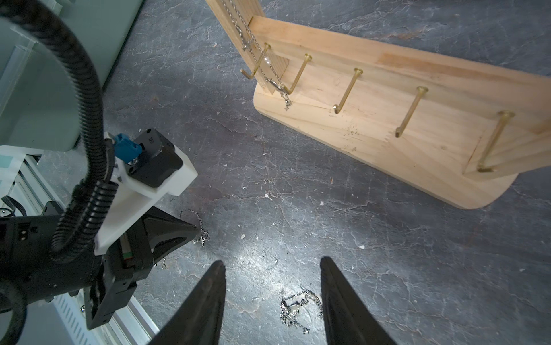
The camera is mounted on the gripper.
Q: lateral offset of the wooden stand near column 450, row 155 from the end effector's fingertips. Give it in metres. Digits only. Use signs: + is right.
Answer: 0.158
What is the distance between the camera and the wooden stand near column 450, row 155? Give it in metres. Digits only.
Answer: 0.170
